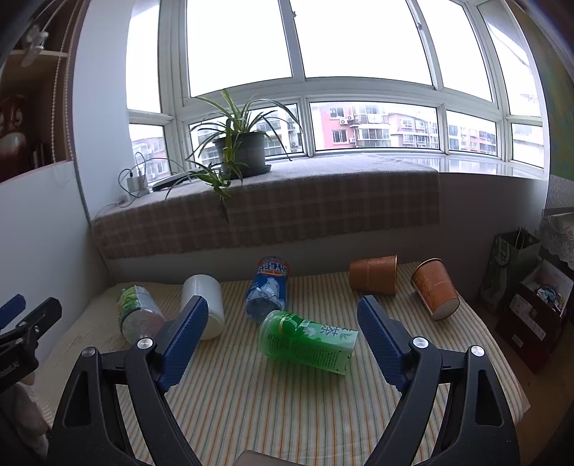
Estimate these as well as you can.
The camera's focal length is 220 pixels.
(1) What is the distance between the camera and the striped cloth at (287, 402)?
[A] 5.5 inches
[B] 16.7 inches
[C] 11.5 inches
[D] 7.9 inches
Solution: [D]
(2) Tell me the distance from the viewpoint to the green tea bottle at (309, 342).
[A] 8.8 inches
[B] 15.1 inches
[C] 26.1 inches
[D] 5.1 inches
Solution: [A]
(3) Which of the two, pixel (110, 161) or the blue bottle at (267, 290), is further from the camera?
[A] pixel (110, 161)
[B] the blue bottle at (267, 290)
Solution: [A]
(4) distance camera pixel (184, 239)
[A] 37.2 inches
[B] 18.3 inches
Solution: [B]
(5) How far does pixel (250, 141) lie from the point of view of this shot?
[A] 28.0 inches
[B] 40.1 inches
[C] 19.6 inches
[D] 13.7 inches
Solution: [C]
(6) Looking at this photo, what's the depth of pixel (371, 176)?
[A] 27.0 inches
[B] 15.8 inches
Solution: [B]
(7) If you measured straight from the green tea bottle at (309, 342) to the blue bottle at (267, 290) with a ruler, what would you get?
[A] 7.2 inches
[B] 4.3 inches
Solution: [B]
